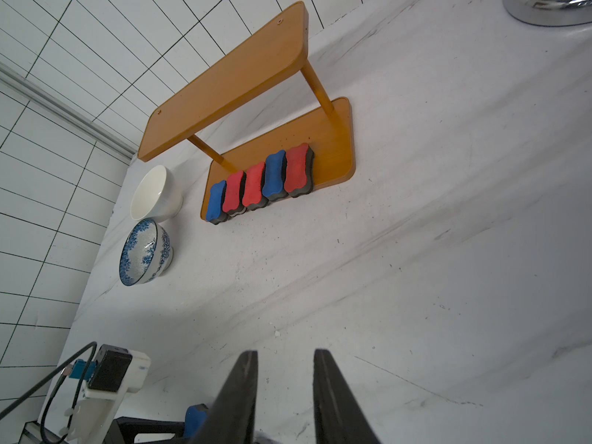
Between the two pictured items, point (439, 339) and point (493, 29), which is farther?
point (493, 29)

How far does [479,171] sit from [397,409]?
222 millimetres

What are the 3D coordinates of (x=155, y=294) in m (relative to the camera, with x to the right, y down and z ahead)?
(-0.270, 0.130, 0.464)

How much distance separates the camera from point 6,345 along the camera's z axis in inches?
21.44

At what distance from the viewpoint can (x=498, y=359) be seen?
19.9cm

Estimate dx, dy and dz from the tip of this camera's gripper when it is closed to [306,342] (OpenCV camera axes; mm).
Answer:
(15, 75, 185)

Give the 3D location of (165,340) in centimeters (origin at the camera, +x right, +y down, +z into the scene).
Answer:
(-21.7, 18.4, 40.2)

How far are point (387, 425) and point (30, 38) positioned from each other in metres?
0.94

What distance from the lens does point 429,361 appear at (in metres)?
0.22

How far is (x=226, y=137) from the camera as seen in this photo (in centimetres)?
53.9

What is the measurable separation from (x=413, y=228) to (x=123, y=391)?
0.33 m

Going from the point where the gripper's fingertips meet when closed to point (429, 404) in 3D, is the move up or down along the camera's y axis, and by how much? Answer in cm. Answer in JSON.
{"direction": "down", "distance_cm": 8.9}

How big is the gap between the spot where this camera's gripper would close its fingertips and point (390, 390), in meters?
0.18

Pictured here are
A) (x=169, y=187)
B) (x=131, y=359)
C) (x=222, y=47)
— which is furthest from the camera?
(x=222, y=47)

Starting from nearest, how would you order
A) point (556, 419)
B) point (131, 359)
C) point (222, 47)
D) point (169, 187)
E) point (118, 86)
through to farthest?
point (556, 419), point (131, 359), point (169, 187), point (222, 47), point (118, 86)

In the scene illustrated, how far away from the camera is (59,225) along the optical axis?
0.67 m

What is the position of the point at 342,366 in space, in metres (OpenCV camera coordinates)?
(0.046, 0.136, 0.253)

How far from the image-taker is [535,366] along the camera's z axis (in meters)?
0.19

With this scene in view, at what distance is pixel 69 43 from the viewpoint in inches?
21.62

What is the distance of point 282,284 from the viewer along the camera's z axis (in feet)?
1.07

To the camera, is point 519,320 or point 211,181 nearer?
point 519,320

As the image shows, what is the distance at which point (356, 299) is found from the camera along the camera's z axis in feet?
0.88

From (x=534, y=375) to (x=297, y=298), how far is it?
0.21 meters

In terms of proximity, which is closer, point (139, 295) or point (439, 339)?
point (439, 339)

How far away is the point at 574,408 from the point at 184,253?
1.625ft

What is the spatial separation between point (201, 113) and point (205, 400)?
13.60 inches

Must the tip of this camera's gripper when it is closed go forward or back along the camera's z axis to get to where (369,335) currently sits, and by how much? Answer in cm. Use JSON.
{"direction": "forward", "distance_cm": 15.6}
